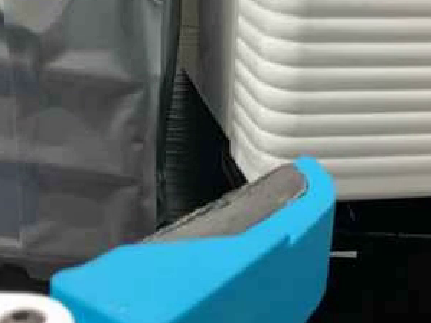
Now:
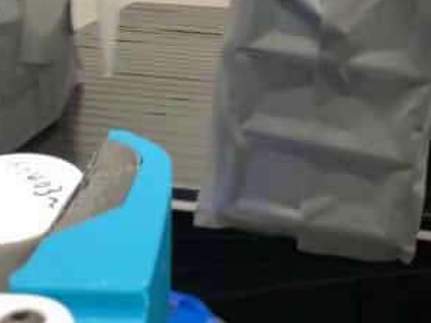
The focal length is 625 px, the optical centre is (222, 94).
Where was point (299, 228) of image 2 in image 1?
[21, 259]
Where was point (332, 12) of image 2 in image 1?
[17, 7]
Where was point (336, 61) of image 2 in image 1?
[32, 65]
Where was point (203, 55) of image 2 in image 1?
out of view
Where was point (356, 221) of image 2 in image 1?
[84, 246]
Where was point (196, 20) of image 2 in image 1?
out of view
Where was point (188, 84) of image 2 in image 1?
out of view
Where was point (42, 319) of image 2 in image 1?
on the gripper
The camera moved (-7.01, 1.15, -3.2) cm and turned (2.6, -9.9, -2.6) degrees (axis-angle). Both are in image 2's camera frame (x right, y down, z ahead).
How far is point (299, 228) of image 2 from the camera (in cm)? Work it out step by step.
In image 1: (21, 259)
Lens distortion: small
Corrected for the turn = (21, 259) rotated by (-2.6, 9.9, 2.6) degrees = (126, 276)
Disparity in x = 126 - 299 = -173 px
Pixels from centre = 126 - 222 = -96 px
Depth = (focal length * move right - pixels from centre * move ahead) / disparity = (625 * (-7.01) - (-96) * (-3.2)) / (-173) = (-4381.25 - 307.2) / (-173) = -4688.45 / (-173) = 27.1 cm
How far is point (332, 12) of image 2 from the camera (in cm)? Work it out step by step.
In image 1: (17, 7)
Lens distortion: small
Corrected for the turn = (17, 7) rotated by (-2.6, 9.9, 2.6) degrees = (135, 32)
Disparity in x = 135 - 332 = -197 px
Pixels from centre = 135 - 222 = -87 px
Depth = (focal length * move right - pixels from centre * move ahead) / disparity = (625 * (-7.01) - (-87) * (-3.2)) / (-197) = (-4381.25 - 278.4) / (-197) = -4659.65 / (-197) = 23.7 cm
